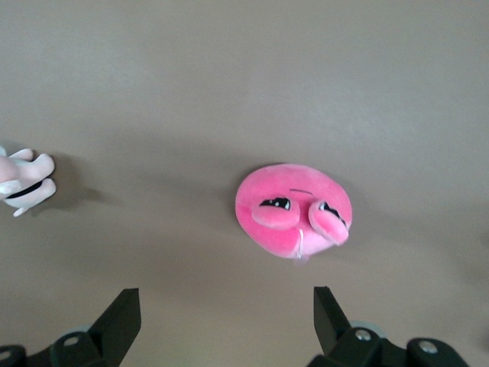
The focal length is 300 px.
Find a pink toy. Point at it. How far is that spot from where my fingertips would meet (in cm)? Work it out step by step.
Where the fingertips would meet: pixel (226, 292), depth ≈ 16.4 cm
Pink toy: pixel (293, 209), depth ≈ 37.5 cm
Ahead = object depth - fingertip depth = 37.5 - 16.4 = 21.1 cm
Right of the fingertips ≈ 7.0 cm
Down from the fingertips ≈ -2.8 cm
Total distance = sqrt(ahead^2 + right^2 + down^2) = sqrt(21.1^2 + 7.0^2 + (-2.8)^2) = 22.4 cm
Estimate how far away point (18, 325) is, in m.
0.715
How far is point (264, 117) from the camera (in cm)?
54.3
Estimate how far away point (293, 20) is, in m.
0.508
